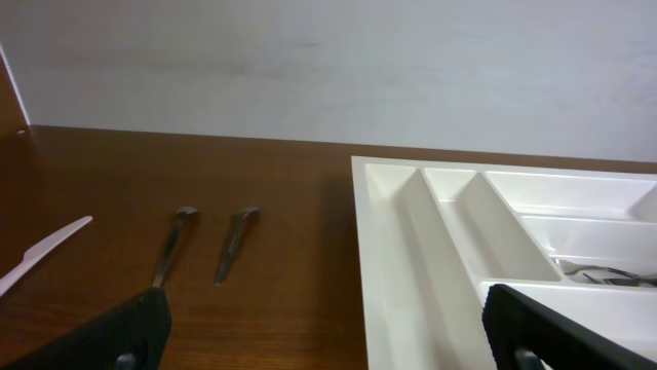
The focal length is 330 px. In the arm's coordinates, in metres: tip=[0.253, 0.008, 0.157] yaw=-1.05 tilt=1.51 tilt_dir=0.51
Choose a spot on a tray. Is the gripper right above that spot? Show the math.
Tray: pixel (468, 225)
Where the gripper would land: below the picture
Gap right in the picture ≈ 0.191 m
Gap up in the picture ≈ 0.281 m
Picture right, in the arm's axes = (cos(yaw), sin(yaw)) = (cos(-1.05), sin(-1.05)) = (0.498, -0.867)
Picture up, in the arm's axes = (-sin(yaw), cos(yaw)) = (0.867, 0.498)
Move = gap right · picture right + gap up · picture up = 0.191 · (0.498, -0.867) + 0.281 · (0.867, 0.498) = (0.339, -0.026) m
New position = tip + move = (0.253, 0.008) + (0.339, -0.026) = (0.592, -0.018) m
Distance to move = √(0.339² + (-0.026)²) = 0.340 m
Lined up (within 0.02 m)? 0.340 ≥ 0.02, so no
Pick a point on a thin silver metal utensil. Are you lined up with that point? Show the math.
Thin silver metal utensil: pixel (247, 211)
Where the gripper would land: below the picture
Gap right in the picture ≈ -0.092 m
Gap up in the picture ≈ 0.282 m
Picture right, in the arm's axes = (cos(yaw), sin(yaw)) = (cos(-1.05), sin(-1.05)) = (0.498, -0.867)
Picture up, in the arm's axes = (-sin(yaw), cos(yaw)) = (0.867, 0.498)
Move = gap right · picture right + gap up · picture up = -0.092 · (0.498, -0.867) + 0.282 · (0.867, 0.498) = (0.199, 0.220) m
New position = tip + move = (0.253, 0.008) + (0.199, 0.220) = (0.452, 0.228) m
Distance to move = √(0.199² + 0.220²) = 0.297 m
Lined up (within 0.02 m)? 0.297 ≥ 0.02, so no
